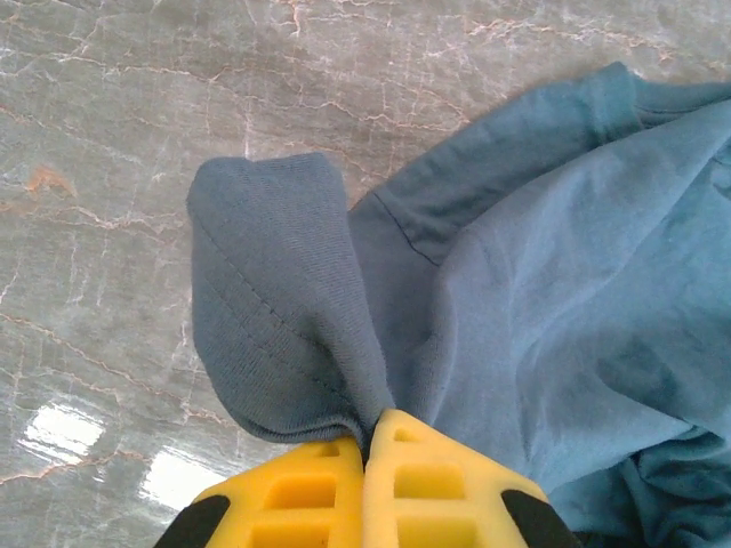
What's the z-distance of the point at (394, 23) from the camera?
A: 41.9 centimetres
B: 75.7 centimetres
C: 23.2 centimetres
D: 12.8 centimetres
Answer: C: 23.2 centimetres
In this picture, how far from the camera is the point at (530, 483)?
A: 9.6 centimetres
B: 6.6 centimetres
C: 4.5 centimetres
Answer: B: 6.6 centimetres
Taking 50 centimetres as the threshold, is the point at (687, 152) beyond it from the camera?
A: Yes
B: No
Answer: B: No
Not the pixel distance, the real one: how far is the point at (687, 152) from the point at (530, 483)?
A: 123.3 centimetres
B: 25.9 centimetres
C: 43.6 centimetres
D: 73.3 centimetres
Answer: B: 25.9 centimetres
From this vantage point, how far off is the point at (460, 88)?
A: 24.3 centimetres
B: 13.4 centimetres
Answer: A: 24.3 centimetres
What's the camera's distance to the point at (573, 77)?
A: 56.9 centimetres
B: 125.0 centimetres
C: 274.5 centimetres
D: 25.9 centimetres
Answer: D: 25.9 centimetres
Determine the distance from the point at (394, 23) to the point at (394, 172).
A: 7.7 centimetres
B: 16.2 centimetres
Answer: A: 7.7 centimetres
Judge whether the point at (384, 41) lies more than 10 centimetres away from the camera.
A: No
B: Yes
Answer: B: Yes
